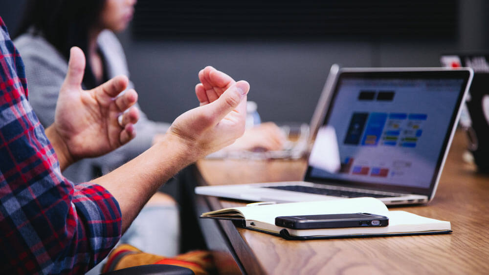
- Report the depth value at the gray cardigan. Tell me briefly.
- Its depth is about 1.579 m.
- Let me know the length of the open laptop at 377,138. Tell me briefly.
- Roughly 0.429 m.
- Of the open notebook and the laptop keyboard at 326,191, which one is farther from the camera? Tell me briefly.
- I'd go with the laptop keyboard.
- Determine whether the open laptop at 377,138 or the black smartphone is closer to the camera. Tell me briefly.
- The black smartphone is closer to the camera.
